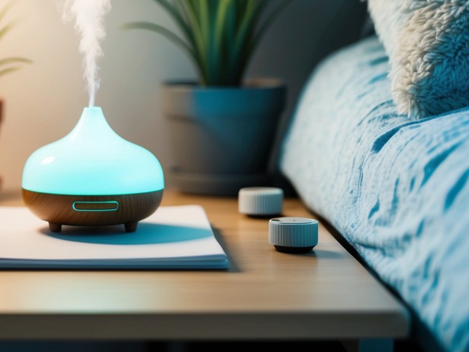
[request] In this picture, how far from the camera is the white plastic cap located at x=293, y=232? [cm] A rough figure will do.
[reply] 94 cm
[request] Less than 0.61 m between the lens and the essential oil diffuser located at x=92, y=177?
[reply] no
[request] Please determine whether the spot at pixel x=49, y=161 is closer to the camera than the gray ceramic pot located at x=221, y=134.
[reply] yes
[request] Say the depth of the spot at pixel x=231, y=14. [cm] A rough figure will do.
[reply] 124 cm
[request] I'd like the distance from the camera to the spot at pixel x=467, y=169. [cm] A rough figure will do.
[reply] 80 cm
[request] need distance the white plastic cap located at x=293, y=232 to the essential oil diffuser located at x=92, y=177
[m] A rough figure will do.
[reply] 0.18 m
